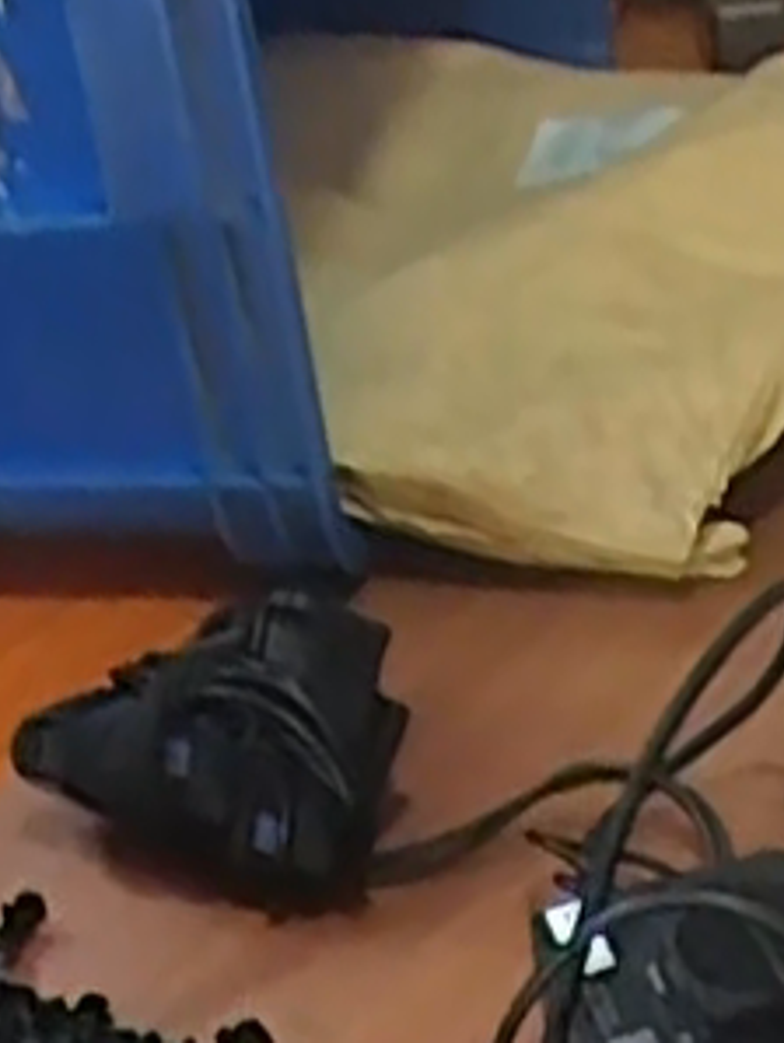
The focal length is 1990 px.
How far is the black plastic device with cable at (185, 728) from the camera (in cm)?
59.0
